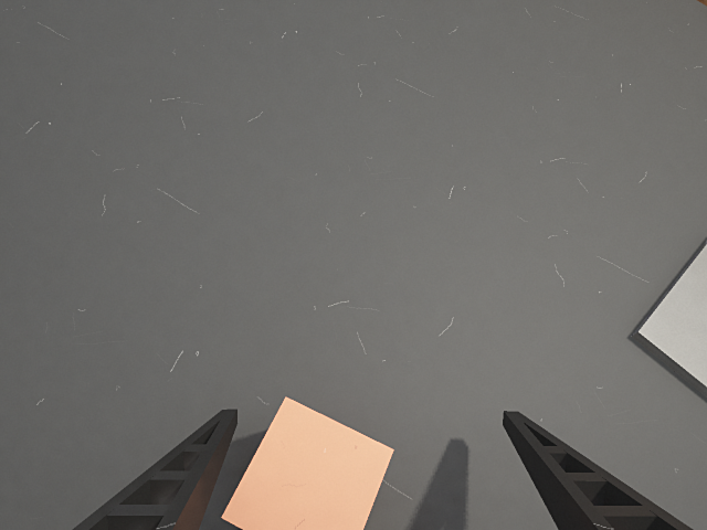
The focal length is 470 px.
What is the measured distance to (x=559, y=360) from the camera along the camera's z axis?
198mm

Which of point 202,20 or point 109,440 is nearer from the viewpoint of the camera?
point 109,440

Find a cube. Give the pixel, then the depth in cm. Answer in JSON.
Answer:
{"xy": [309, 475], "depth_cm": 13.4}

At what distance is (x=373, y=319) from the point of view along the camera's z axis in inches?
7.88

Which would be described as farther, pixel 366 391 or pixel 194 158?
pixel 194 158

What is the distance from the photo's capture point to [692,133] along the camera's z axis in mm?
280

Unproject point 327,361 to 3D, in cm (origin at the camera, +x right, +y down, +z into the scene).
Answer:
(-1.0, 3.9, 18.9)

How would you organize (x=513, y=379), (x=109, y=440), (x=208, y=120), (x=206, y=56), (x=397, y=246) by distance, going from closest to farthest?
(x=109, y=440) → (x=513, y=379) → (x=397, y=246) → (x=208, y=120) → (x=206, y=56)

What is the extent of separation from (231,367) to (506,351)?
112 millimetres

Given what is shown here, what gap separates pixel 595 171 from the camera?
257 mm

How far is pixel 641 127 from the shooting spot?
0.915 ft

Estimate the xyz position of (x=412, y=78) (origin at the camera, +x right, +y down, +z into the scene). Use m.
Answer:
(0.035, -0.111, 0.283)

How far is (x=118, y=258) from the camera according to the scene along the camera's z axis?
0.669 ft

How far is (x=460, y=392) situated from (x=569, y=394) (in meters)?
0.04

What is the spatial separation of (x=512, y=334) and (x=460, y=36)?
0.21 m

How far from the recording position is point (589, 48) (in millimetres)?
315

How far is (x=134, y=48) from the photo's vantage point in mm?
274

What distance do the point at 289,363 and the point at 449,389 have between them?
6.4 cm
